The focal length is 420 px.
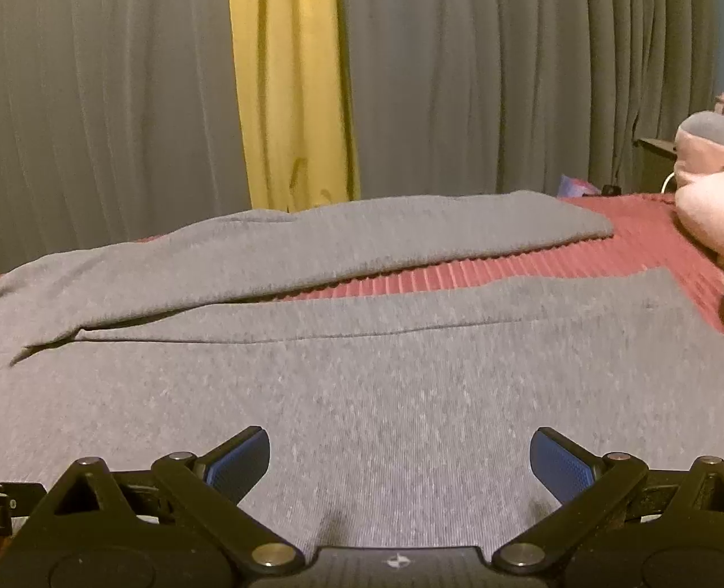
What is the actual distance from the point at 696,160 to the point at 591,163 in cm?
83.8

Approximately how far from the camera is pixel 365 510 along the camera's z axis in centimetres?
20.2

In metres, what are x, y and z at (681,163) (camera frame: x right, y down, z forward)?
(0.402, -0.183, 0.418)

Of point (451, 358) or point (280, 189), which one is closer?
point (451, 358)

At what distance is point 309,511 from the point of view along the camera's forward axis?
0.21m

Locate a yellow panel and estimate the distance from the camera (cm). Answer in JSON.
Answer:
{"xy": [291, 74], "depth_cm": 107.6}

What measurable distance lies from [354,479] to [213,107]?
1.17 metres

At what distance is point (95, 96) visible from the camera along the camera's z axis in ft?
3.34

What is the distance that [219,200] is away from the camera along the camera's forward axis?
1238 mm

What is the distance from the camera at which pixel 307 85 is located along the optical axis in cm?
108.9

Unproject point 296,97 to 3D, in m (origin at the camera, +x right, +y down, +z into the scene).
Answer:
(-0.195, -0.558, 1.113)

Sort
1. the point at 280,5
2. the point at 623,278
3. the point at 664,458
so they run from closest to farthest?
the point at 664,458
the point at 623,278
the point at 280,5

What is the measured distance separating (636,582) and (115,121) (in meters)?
1.42

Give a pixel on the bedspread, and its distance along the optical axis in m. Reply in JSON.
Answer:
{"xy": [478, 277], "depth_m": 0.403}

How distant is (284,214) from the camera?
0.58 meters

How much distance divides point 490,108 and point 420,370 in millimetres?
1057

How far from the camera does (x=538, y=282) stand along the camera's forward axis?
14.11 inches

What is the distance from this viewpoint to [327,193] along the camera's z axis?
4.141 ft

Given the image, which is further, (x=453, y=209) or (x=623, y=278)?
(x=453, y=209)
